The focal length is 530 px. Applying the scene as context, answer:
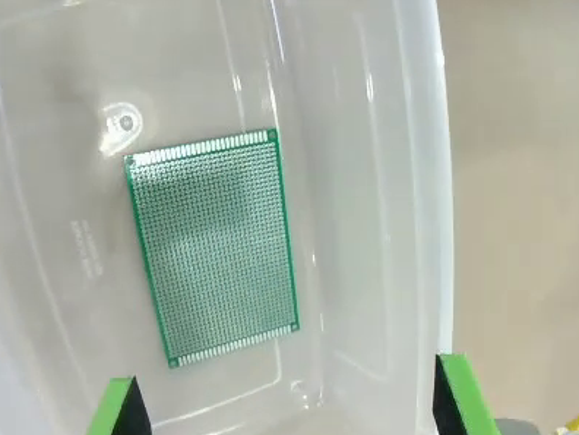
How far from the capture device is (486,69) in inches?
12.84

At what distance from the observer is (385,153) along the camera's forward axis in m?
0.23

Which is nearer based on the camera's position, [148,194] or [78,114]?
[78,114]

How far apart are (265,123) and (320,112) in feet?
0.10

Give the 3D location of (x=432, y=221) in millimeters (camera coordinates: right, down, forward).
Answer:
(59, 2, 215)

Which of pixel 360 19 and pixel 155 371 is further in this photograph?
pixel 155 371

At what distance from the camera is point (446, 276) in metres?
0.22

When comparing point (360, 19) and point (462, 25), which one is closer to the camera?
point (360, 19)

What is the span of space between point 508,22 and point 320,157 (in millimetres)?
168

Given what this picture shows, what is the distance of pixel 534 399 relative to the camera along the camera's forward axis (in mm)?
449

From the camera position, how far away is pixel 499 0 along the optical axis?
0.32 m

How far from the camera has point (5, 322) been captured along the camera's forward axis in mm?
244

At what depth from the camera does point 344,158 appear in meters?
0.27

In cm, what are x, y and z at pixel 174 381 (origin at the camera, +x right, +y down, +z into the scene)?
(-6.6, 9.5, 29.2)

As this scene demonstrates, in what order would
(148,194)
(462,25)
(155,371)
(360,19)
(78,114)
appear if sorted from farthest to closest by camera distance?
(462,25) → (155,371) → (148,194) → (78,114) → (360,19)

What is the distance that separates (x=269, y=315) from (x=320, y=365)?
0.05 m

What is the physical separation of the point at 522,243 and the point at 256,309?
8.53 inches

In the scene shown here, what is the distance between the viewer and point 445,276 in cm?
21.9

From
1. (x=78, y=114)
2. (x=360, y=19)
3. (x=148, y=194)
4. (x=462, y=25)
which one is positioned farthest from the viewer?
(x=462, y=25)

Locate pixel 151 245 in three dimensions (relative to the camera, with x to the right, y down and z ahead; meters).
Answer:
(-0.071, 0.014, 0.267)

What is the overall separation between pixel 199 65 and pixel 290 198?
3.46 inches

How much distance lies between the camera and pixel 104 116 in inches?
9.49

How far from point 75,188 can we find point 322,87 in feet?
0.44
